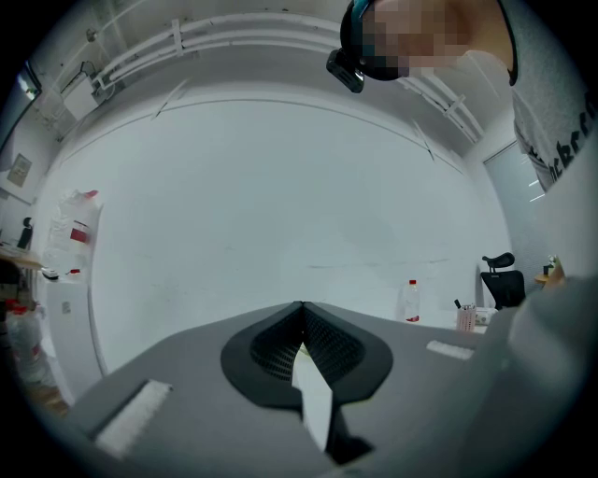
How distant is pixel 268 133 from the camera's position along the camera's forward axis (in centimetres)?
65.0

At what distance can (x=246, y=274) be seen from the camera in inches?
19.00

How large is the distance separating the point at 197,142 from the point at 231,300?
801 millimetres

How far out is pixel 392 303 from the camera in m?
0.550

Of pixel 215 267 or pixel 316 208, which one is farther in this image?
pixel 316 208

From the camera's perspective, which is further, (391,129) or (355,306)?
(391,129)

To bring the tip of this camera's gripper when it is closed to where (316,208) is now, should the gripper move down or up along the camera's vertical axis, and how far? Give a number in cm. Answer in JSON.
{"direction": "up", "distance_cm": 17.4}

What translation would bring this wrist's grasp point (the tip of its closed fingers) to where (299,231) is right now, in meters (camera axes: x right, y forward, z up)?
(-0.009, 0.447, 0.073)

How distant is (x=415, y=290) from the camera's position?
1.906ft

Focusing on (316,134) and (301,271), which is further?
(316,134)

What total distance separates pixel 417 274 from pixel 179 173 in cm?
130.6

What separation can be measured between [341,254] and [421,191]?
0.796 meters

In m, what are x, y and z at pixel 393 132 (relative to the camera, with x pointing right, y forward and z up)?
(0.780, 0.877, 0.870)

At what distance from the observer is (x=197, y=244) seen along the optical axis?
1.554 ft

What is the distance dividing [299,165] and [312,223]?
29.6 centimetres

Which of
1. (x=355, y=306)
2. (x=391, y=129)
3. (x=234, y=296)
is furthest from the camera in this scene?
(x=391, y=129)

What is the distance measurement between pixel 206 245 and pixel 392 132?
4.892ft

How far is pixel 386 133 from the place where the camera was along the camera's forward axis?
84.3 centimetres

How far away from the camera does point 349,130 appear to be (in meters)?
0.765

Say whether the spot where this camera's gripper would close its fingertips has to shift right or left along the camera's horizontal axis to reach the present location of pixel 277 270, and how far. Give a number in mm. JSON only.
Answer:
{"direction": "left", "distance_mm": 91}

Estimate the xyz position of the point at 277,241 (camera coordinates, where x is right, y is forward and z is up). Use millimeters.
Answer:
(-86, 532, -17)

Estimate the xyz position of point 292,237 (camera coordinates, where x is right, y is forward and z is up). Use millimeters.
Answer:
(-26, 546, -3)

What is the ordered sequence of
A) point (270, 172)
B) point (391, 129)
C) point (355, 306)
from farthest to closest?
point (391, 129)
point (270, 172)
point (355, 306)

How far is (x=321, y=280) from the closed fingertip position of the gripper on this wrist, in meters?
0.439

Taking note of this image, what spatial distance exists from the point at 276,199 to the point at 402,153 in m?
1.009

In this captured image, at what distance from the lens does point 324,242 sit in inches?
22.24

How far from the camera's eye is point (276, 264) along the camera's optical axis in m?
0.511
